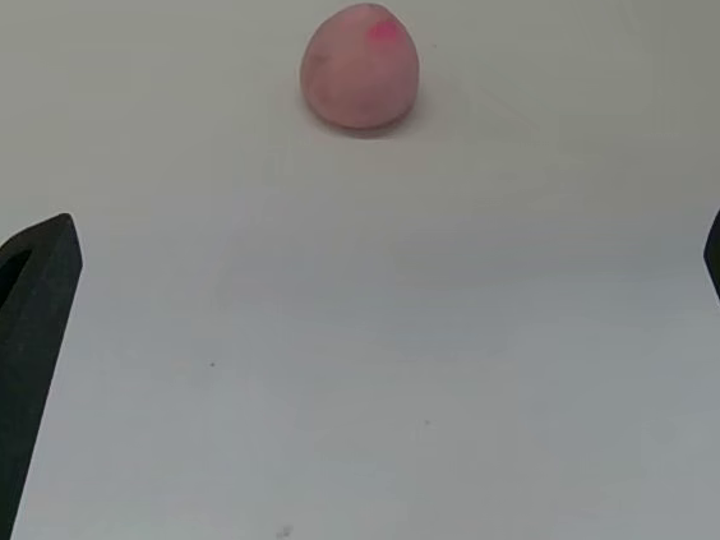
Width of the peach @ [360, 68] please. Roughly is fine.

6 cm

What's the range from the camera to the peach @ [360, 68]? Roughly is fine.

39 cm

